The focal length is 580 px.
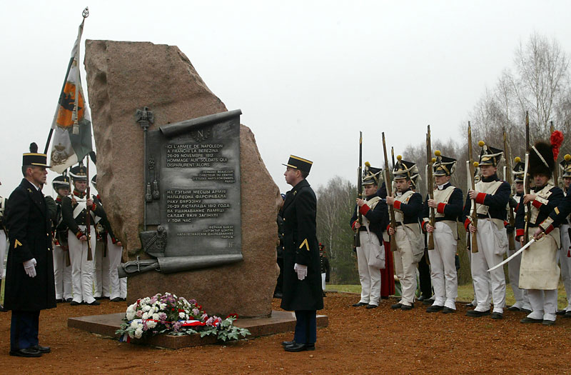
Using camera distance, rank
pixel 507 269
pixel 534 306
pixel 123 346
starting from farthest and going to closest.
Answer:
pixel 507 269 → pixel 534 306 → pixel 123 346

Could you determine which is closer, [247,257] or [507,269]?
[247,257]

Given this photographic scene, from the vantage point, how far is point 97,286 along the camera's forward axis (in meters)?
11.0

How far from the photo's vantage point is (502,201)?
7.87m

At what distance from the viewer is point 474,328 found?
7.30 m

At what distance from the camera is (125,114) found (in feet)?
23.7

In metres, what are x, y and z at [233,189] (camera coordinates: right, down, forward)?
(-0.67, 0.03, 7.34)

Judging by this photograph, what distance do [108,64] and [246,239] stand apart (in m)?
2.79

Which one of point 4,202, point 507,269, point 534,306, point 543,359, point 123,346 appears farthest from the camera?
point 507,269

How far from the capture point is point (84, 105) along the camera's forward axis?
9234mm

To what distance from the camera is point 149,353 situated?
598 centimetres

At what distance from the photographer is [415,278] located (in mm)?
9180

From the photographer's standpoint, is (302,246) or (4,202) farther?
(4,202)

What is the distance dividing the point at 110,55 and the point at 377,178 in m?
4.82

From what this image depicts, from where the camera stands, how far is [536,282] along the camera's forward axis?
741 centimetres

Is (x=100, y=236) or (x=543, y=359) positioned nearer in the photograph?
(x=543, y=359)

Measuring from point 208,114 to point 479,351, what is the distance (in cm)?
426

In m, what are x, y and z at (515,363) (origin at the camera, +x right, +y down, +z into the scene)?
(2.12, 1.62, 5.32)

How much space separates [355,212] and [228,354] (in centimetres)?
482

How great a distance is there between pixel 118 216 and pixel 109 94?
1.52 m

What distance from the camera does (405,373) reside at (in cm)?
498

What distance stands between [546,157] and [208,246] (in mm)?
4728

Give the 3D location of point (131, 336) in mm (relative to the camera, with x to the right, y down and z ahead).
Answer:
(-1662, 1604, 6242)
